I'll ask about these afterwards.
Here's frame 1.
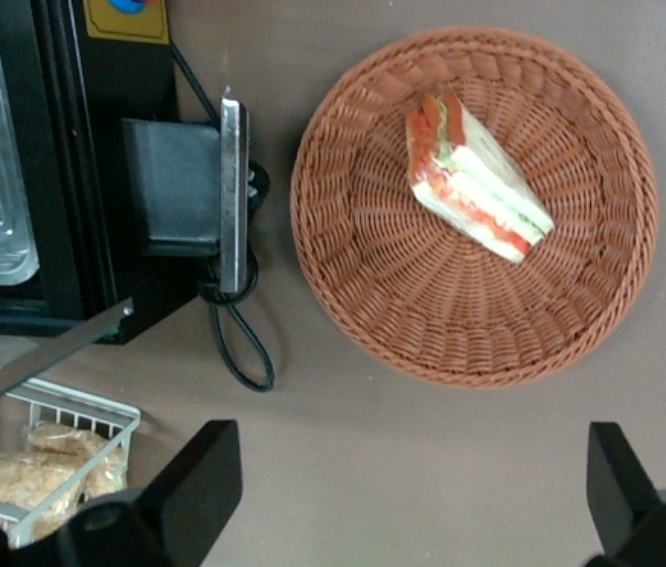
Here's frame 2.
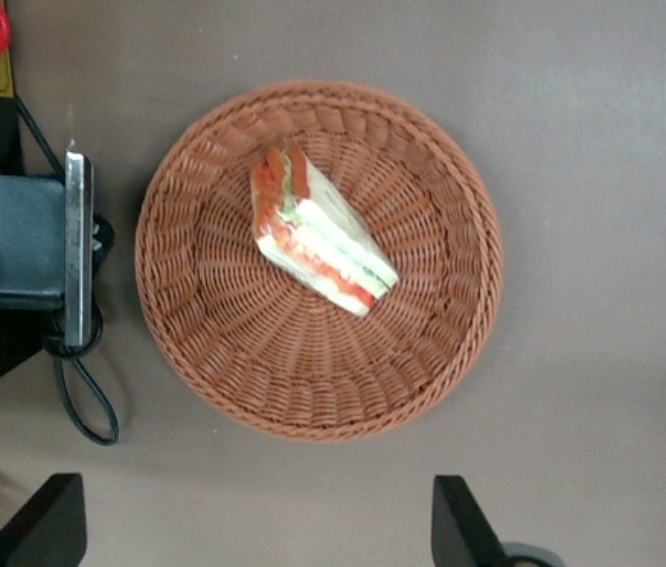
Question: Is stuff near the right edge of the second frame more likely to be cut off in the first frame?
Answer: yes

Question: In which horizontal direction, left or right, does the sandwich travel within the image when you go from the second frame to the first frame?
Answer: right

